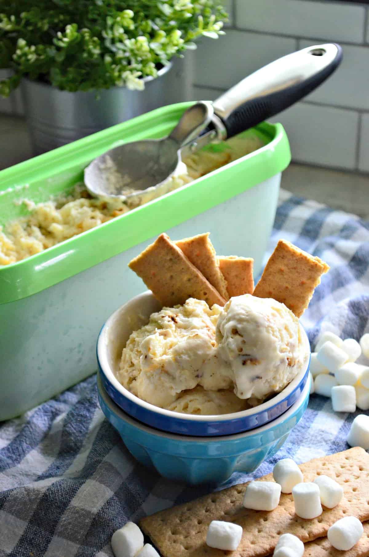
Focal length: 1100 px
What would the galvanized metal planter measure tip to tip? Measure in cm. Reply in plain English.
The span of the galvanized metal planter along its longest direction is 13.0 cm.
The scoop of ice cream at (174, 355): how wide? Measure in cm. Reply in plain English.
The scoop of ice cream at (174, 355) is roughly 6.6 cm across.
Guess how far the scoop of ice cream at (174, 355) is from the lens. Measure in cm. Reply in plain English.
In this image, the depth of the scoop of ice cream at (174, 355) is roughly 59.1 cm.
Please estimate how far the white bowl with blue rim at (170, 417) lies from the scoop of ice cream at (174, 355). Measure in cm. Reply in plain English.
The Euclidean distance from the white bowl with blue rim at (170, 417) to the scoop of ice cream at (174, 355) measures 3.5 cm.
